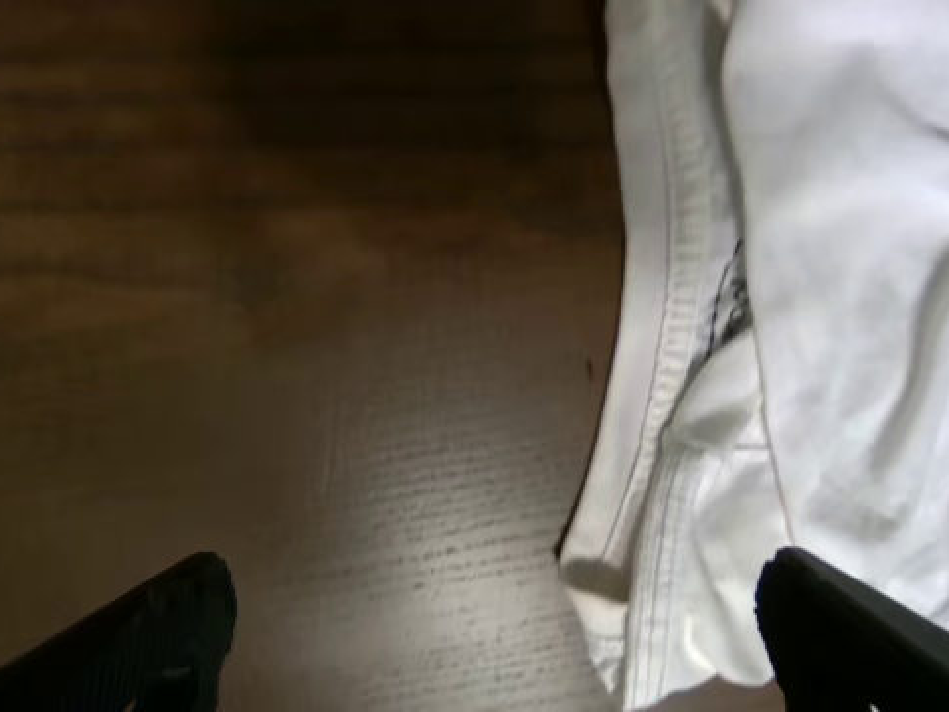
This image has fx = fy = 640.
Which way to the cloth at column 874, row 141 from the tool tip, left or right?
Right
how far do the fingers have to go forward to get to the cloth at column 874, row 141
Roughly 0.102m
